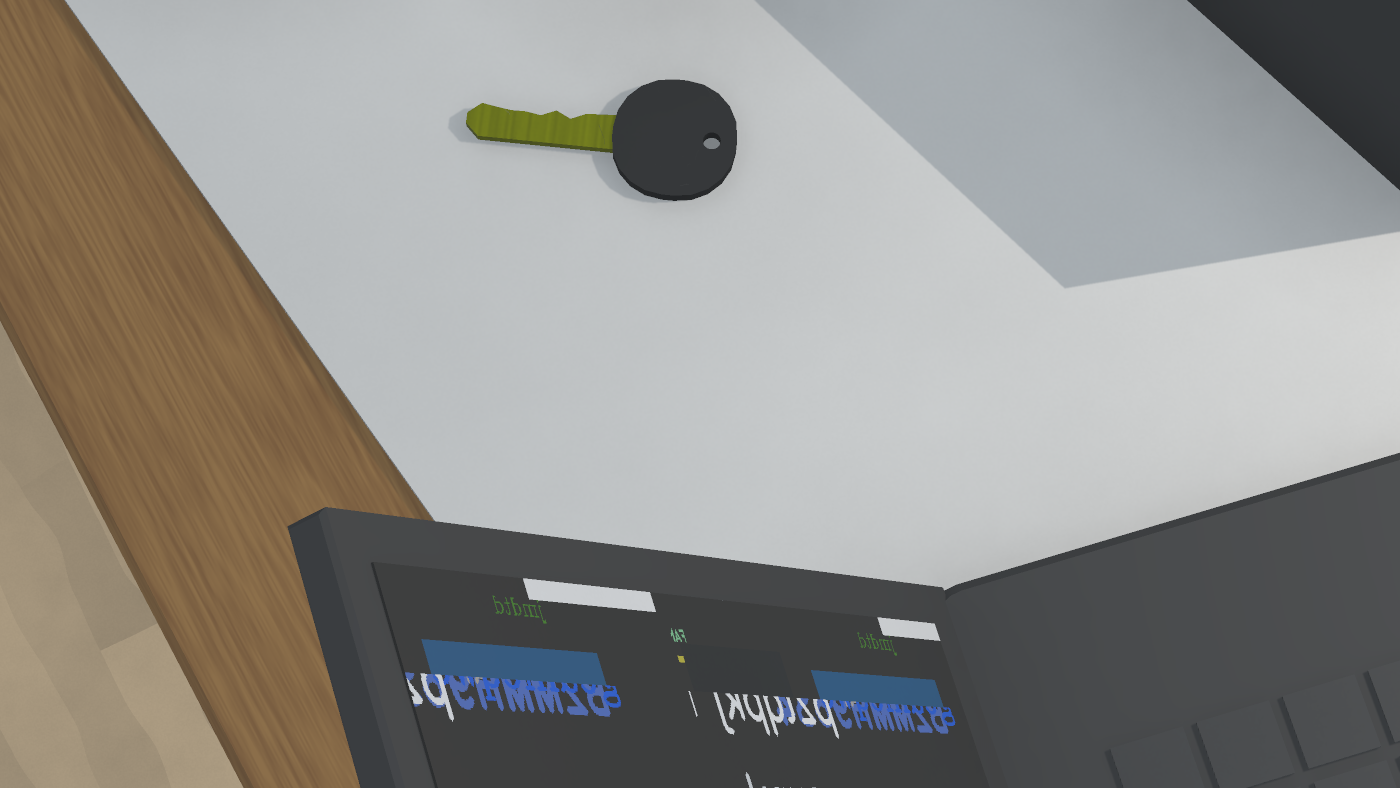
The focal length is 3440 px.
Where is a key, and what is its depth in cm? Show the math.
Pixel: (636, 136)
Endpoints: (488, 140), (736, 140)
Apparent size = 736 − 488 = 248 px
Physical size ≈ 5.5 cm
Distance = focal length × physical size ÷ apparent size = 3440 × 5.5 ÷ 248 = 76.3 cm
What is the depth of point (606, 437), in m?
0.75
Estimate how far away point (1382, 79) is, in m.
0.73
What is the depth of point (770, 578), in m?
0.66
